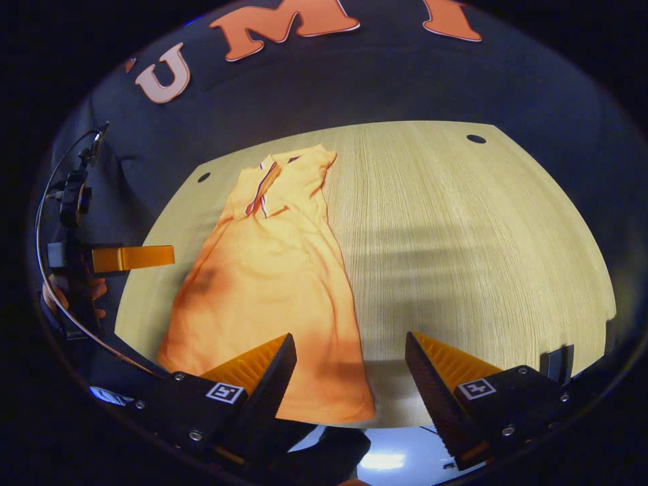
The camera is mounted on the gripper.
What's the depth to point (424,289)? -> 219 millimetres
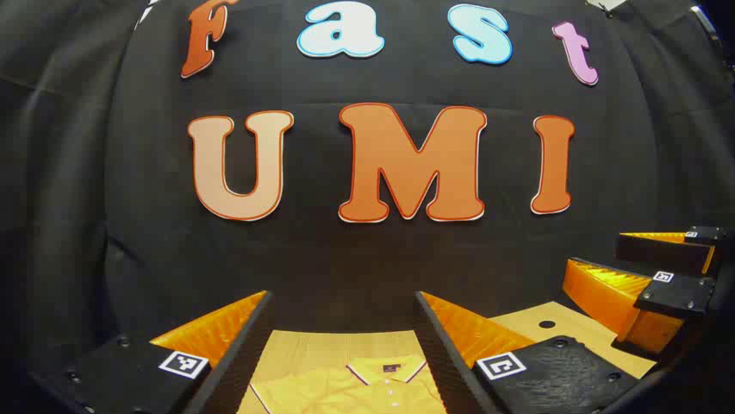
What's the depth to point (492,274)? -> 721 millimetres
